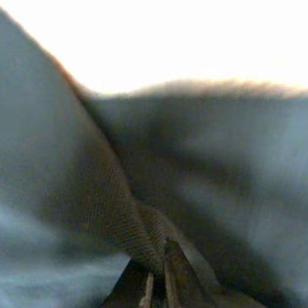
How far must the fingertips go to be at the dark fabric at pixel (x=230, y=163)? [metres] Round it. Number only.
0.05
